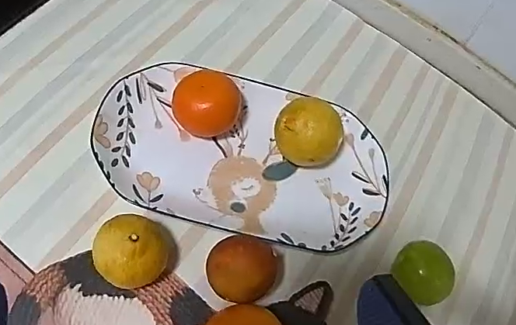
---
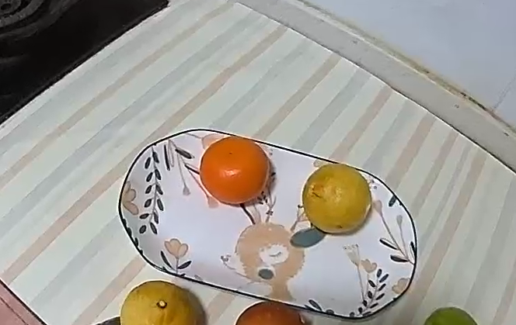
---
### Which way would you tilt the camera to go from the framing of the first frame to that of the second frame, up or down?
Up

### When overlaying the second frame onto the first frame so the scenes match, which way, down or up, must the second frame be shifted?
Up

